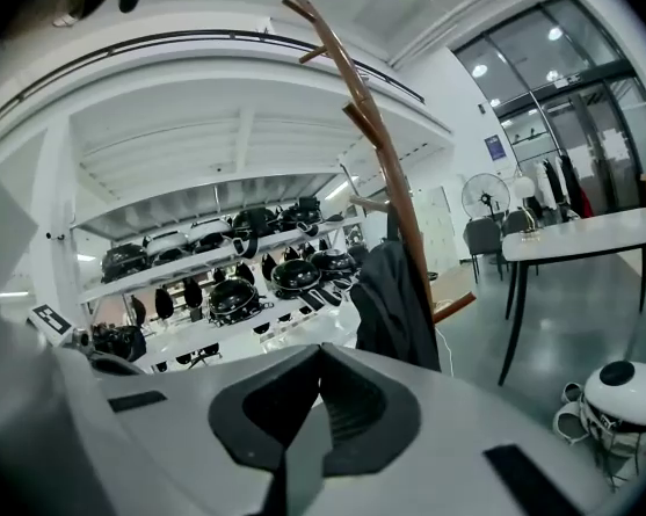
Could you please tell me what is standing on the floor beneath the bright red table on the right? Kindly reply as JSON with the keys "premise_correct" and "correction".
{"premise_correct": false, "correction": "The table on the right has a white or pale grey top and dark legs; it is not bright red."}
What's the distance to the spot at 377,140 from the camera position?
24.5 centimetres.
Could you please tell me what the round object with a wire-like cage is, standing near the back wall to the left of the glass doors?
It is an electric fan.
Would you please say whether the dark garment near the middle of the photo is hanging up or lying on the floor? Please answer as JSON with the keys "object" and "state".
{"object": "dark garment", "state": "hanging up"}
Check if the surface at 249,233 is closer to camera than the surface at 357,262. Reply YES or NO.
YES.
